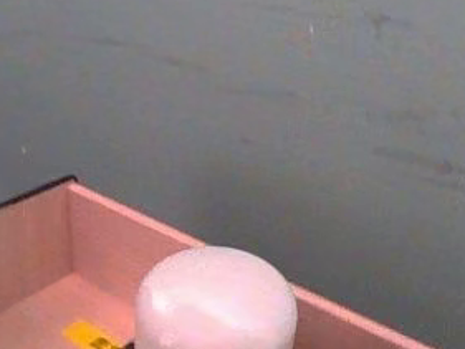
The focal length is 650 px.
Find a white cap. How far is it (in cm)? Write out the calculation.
Pixel: (214, 306)
Edge pixels: (137, 336), (292, 341)
Size in pixels = sqrt((292 - 137)**2 + (341 - 336)**2) = 155 px
Actual size ~ 3.1 cm
Depth = focal length * actual size / size in pixels = 650 * 3.1 / 155 = 13.0 cm
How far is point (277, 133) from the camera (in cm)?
34.5
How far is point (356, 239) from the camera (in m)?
0.34
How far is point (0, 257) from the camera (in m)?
0.31
